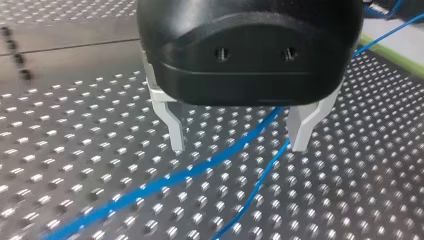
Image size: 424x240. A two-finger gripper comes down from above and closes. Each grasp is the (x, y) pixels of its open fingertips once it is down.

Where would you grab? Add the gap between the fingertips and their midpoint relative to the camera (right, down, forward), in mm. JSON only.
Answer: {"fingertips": [[225, 137], [250, 160]], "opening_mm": 32, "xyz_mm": [20, 17, 269]}

